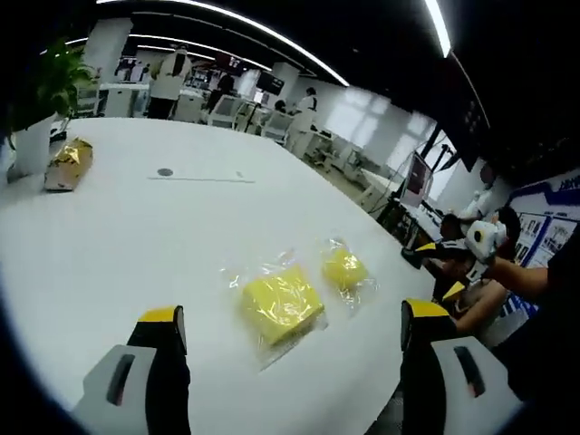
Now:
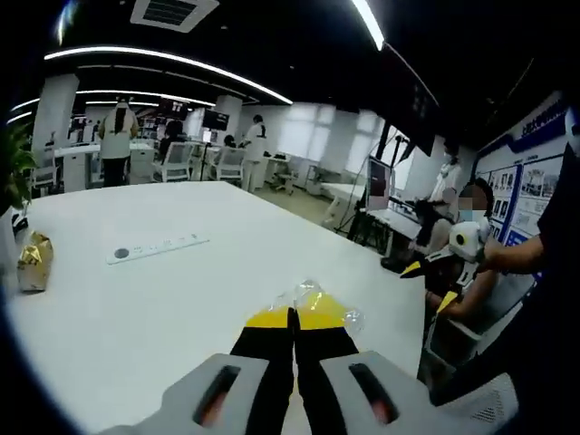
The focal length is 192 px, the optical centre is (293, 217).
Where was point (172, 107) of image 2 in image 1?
[229, 62]
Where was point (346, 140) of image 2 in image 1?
[393, 137]
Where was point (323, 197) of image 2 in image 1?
[357, 184]
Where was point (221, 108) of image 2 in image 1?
[277, 73]
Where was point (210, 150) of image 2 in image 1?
[259, 111]
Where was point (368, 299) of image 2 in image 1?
[383, 276]
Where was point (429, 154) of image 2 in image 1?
[469, 170]
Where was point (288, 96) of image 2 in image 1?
[346, 78]
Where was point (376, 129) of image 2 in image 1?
[424, 133]
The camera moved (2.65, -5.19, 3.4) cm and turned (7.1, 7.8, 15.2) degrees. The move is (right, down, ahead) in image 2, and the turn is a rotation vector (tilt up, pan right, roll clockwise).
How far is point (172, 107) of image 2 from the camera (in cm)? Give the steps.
Same point in image 1: (229, 62)
Lens distortion: too large to triangulate
Estimated depth ≈ 229.2 cm
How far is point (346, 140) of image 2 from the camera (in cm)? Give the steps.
Same point in image 1: (393, 137)
Lens distortion: too large to triangulate
Estimated depth ≈ 458.4 cm
